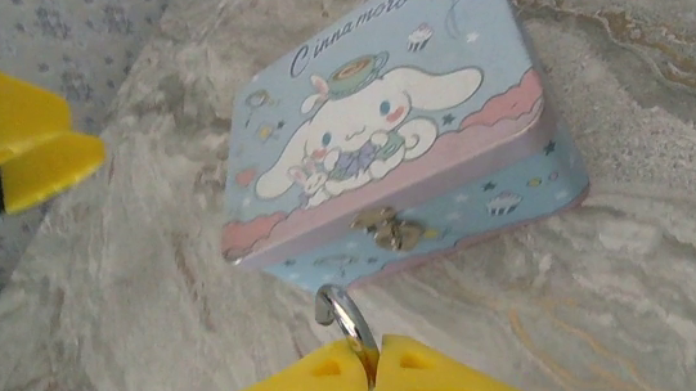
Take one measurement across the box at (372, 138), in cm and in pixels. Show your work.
Actual size ≈ 14.1 cm
Opposite edges: (324, 31), (426, 259)
Apparent size = √((426 - 324)² + (259 - 31)²) = 250 px
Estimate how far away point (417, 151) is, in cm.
21.0
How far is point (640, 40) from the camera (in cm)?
25.7
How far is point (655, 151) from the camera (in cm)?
22.8
